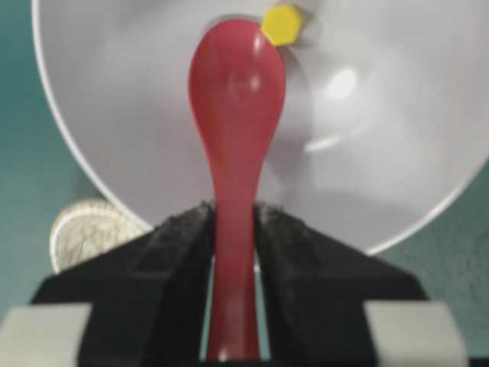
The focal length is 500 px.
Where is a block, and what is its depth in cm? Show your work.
Position in the image: (282, 25)
Endpoints: (264, 16), (300, 33)
Span in pixels = sqrt((300 - 264)**2 + (33 - 16)**2) = 40 px
True span ~ 1.6 cm
Depth = focal length * true span / span in pixels = 500 * 1.6 / 40 = 20.0 cm
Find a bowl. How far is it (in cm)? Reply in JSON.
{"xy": [367, 153], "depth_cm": 18.5}
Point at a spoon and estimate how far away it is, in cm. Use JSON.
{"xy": [238, 100], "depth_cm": 18.1}
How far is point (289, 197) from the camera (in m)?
0.186
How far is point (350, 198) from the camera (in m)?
0.177
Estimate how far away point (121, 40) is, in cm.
18.4
